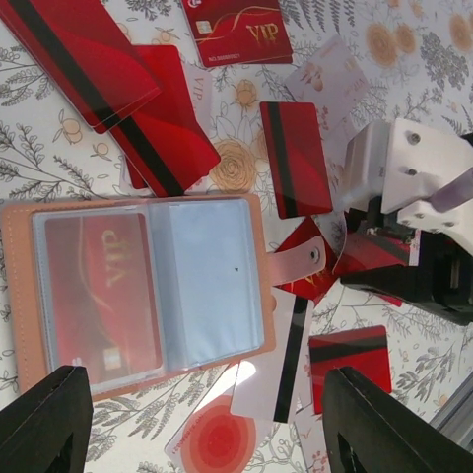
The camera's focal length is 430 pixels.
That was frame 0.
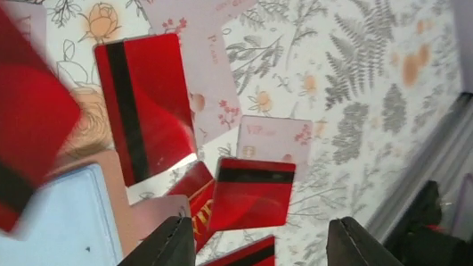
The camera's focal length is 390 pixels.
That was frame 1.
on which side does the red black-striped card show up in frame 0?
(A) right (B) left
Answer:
(B) left
